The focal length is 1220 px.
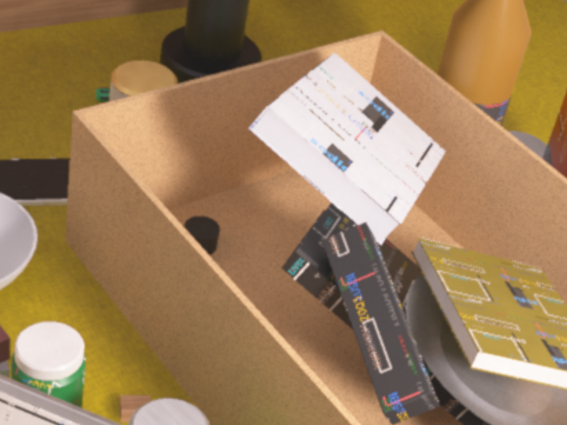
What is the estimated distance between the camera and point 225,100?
1.31m

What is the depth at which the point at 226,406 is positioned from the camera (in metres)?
1.11

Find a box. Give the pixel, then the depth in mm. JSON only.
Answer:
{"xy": [380, 324], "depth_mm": 1052}

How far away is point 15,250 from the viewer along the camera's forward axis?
49.51 inches

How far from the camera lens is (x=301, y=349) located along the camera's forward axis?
4.049ft

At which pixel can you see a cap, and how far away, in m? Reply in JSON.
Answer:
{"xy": [203, 232], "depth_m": 1.310}

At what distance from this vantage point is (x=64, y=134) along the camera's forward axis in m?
1.45

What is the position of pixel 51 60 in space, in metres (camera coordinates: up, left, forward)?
(0.195, 0.296, 1.564)

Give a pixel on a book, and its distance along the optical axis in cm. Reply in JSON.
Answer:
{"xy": [512, 320], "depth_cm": 109.5}

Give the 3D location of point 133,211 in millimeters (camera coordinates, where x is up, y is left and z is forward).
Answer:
(1, 141, 1155)

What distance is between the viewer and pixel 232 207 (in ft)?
4.56

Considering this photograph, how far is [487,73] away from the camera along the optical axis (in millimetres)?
1326

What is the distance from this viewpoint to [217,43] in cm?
152.9
